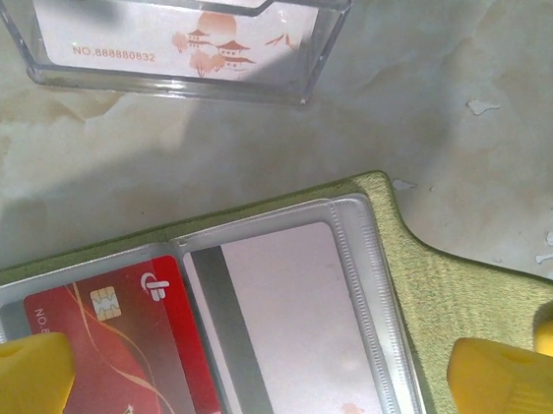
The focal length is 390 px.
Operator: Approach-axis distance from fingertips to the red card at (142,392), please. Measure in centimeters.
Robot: 2.5
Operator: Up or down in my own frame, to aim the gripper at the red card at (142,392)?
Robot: down
